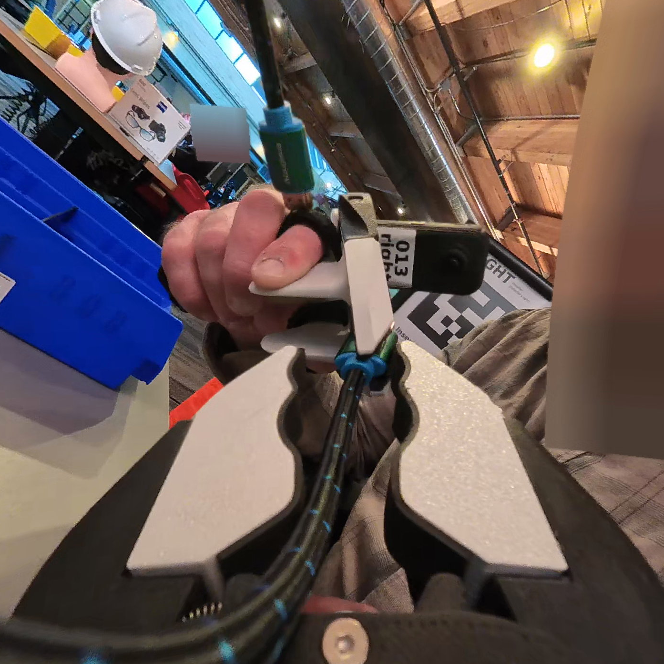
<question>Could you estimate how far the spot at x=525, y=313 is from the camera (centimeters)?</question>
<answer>41.6 cm.</answer>
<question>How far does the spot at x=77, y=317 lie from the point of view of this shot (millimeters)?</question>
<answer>350 mm.</answer>
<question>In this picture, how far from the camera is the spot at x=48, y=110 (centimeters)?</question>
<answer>296.2 cm.</answer>
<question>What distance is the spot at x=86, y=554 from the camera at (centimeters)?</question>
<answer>6.1 cm.</answer>
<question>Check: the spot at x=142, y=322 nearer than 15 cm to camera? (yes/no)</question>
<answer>No.</answer>
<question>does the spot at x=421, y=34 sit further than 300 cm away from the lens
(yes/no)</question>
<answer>Yes.</answer>
